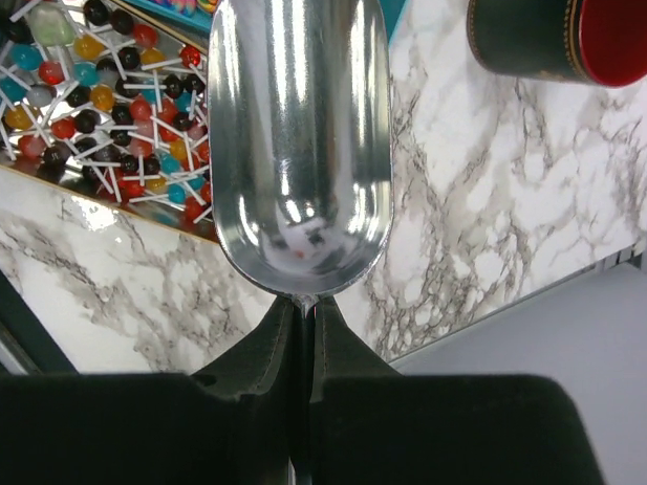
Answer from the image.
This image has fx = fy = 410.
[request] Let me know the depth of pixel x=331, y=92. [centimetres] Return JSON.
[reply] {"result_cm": 11.7}
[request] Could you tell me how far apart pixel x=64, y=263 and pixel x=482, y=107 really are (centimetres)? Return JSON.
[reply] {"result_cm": 38.9}
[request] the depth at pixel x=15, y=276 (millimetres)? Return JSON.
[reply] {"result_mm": 309}
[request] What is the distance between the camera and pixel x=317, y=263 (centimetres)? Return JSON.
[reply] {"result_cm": 12.6}
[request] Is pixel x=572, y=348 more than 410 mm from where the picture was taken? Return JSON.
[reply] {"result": true}
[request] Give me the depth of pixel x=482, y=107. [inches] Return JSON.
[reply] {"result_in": 15.4}
